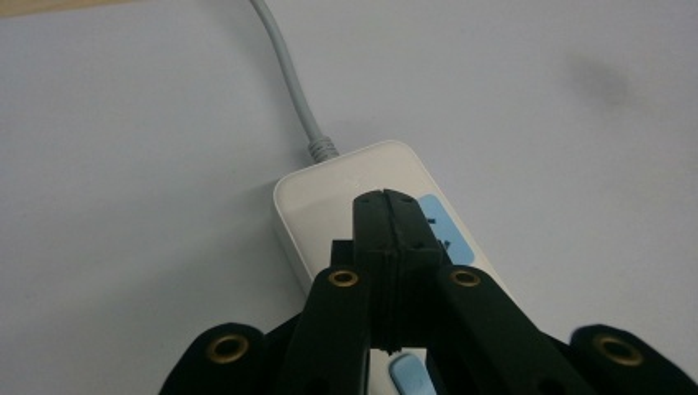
Input: Measured from the camera, is pixel 287,280 farther than pixel 573,162? Reply YES or NO.
Output: NO
Input: What's the depth to pixel 244,71, in metres?
Output: 0.208
Input: please estimate depth for pixel 94,298
Use metres.
Output: 0.143
Input: How far apart, point to point, are pixel 573,162 and pixel 287,280, in metres?
Output: 0.192
Input: depth from camera for pixel 654,99
Use metres.
Output: 0.270
Input: Tell me how far into the scene pixel 216,117 sits, measured from the camera. Use metres.
Output: 0.190
